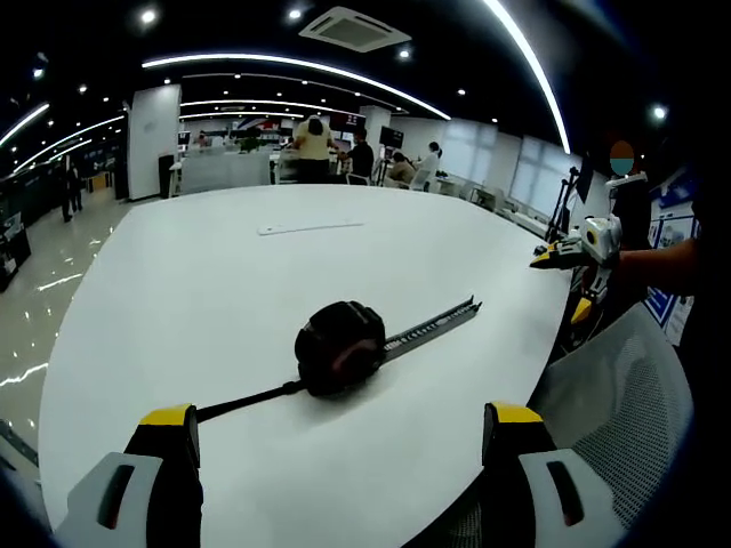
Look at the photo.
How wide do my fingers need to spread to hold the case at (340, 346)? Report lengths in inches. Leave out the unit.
3.3

